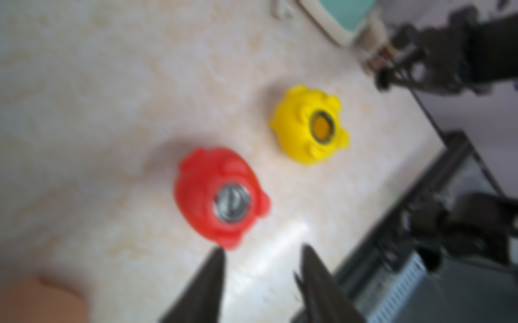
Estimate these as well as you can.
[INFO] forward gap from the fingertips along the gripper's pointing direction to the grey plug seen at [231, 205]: 10.5 cm
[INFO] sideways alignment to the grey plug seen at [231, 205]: 3.5 cm to the left
